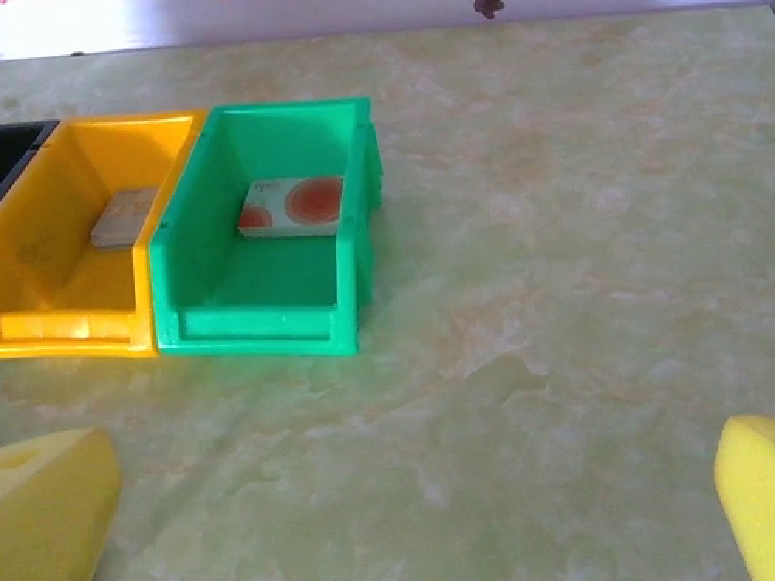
Question: Along the gripper's pointing direction, how far is the fingertip plane from the green plastic bin at (234,294) (cm)?
Answer: ~28.6 cm

Question: How far must I translate sideways so my jaws align with the orange plastic bin at (48,294) (cm)?
Answer: left by 25.2 cm

Question: Quick one: lateral offset from the jaws to the green plastic bin at (234,294) (cm)?
Answer: left by 12.0 cm

Question: Advance the TCP 10 cm along its approach direction: would it remain short of the orange plastic bin at (48,294)? Yes or no?
Answer: yes

